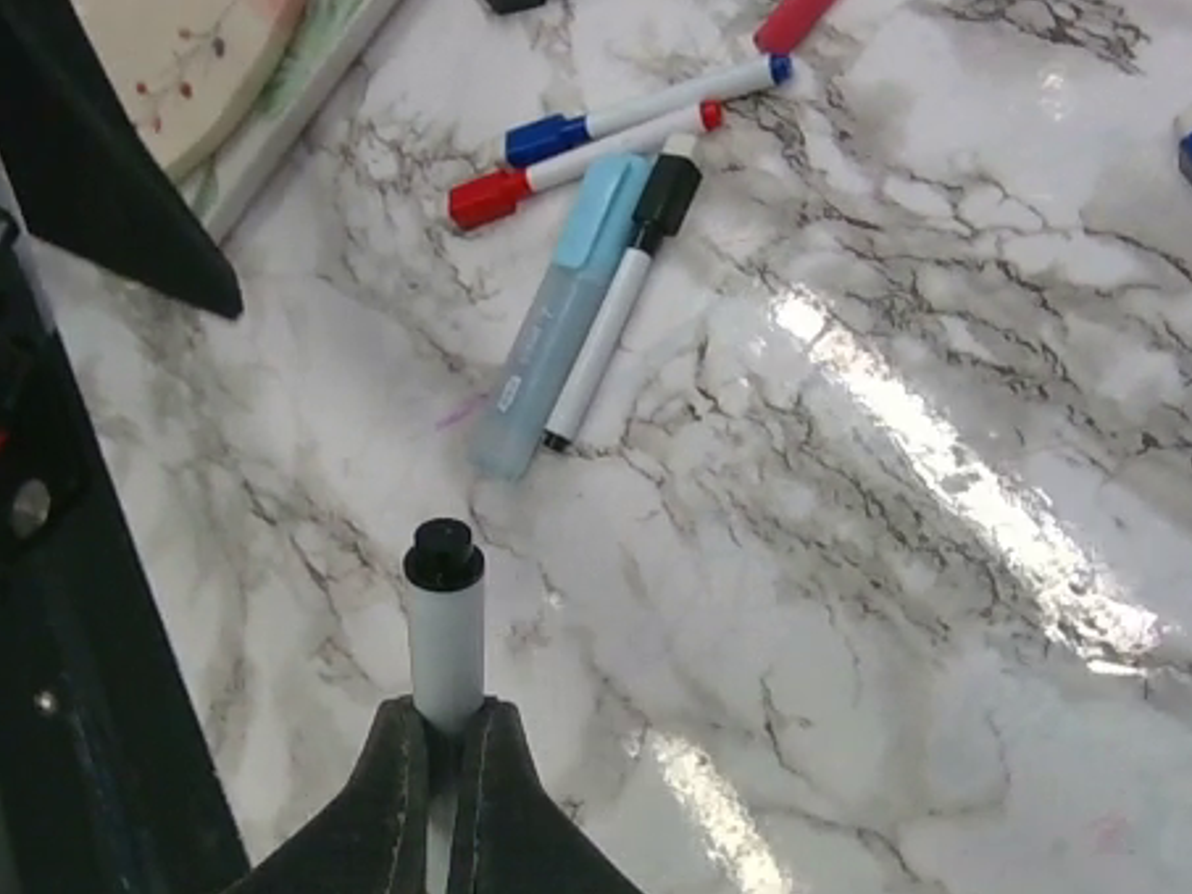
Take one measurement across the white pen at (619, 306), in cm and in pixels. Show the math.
Actual size ≈ 11.4 cm
Edge pixels: (558, 449), (691, 138)
Apparent size = √((691 − 558)² + (449 − 138)²) = 338 px
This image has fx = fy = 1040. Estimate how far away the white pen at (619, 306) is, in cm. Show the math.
Distance = focal length × actual size ÷ apparent size = 1040 × 11.4 ÷ 338 = 35.1 cm
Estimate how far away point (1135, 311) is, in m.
0.263
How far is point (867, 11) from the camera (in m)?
0.324
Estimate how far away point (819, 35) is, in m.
0.332
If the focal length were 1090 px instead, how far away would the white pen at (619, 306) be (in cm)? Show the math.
Distance = focal length × actual size ÷ apparent size = 1090 × 11.4 ÷ 338 = 36.8 cm
